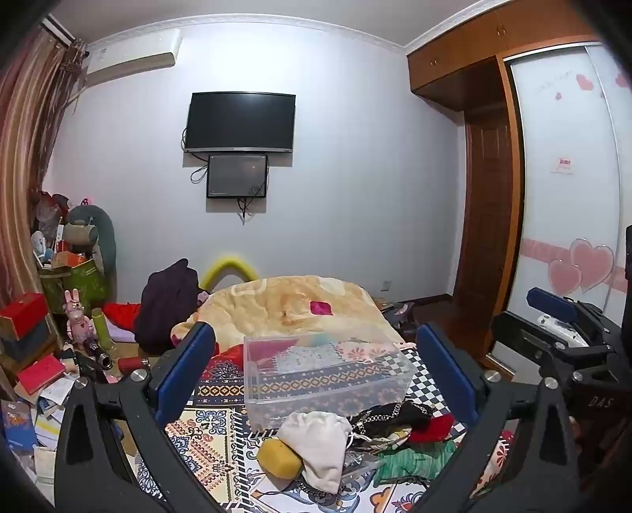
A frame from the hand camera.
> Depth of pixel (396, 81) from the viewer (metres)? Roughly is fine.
Depth: 1.68 m.
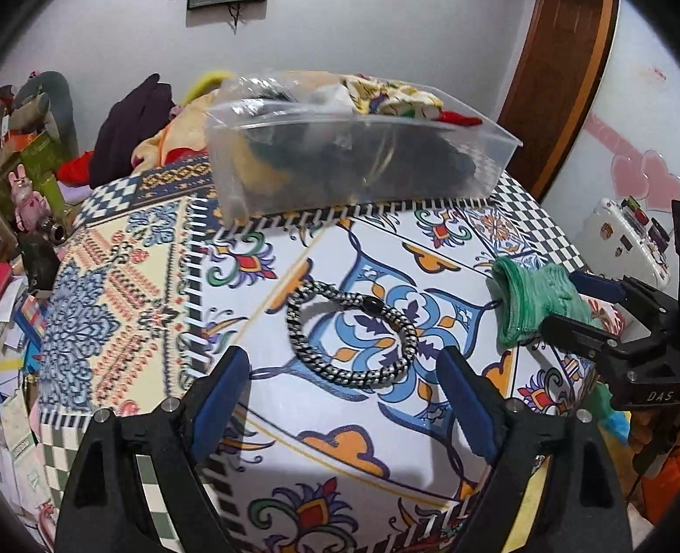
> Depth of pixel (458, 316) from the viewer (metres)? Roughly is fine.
Depth: 0.15 m.
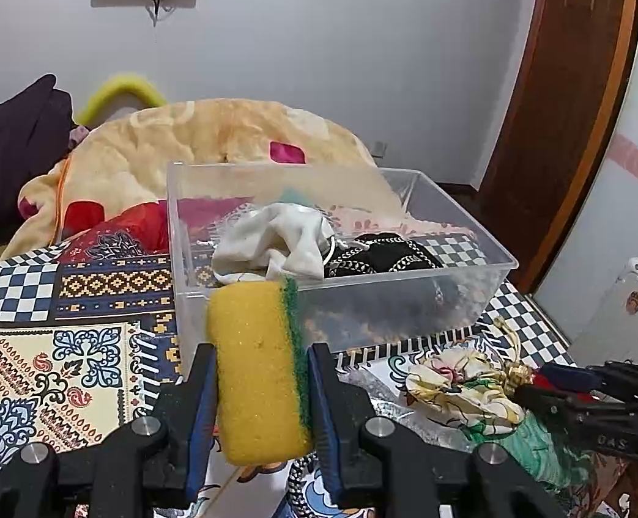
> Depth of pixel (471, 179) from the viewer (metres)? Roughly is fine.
Depth: 2.43 m.
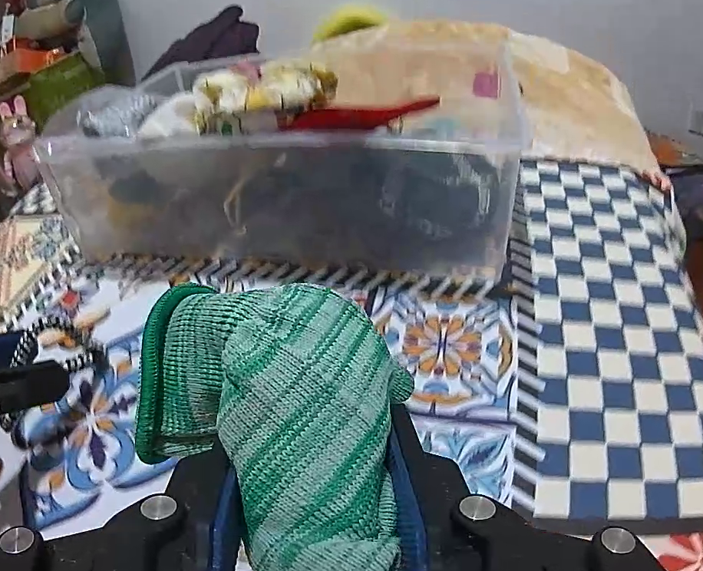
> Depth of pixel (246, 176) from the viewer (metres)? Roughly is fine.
Depth: 0.21 m.
